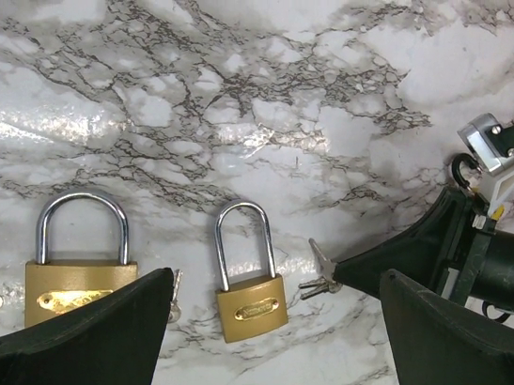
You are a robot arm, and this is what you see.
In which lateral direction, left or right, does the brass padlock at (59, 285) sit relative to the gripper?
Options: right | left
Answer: left
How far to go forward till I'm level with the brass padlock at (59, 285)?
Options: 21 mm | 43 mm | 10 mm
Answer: 43 mm
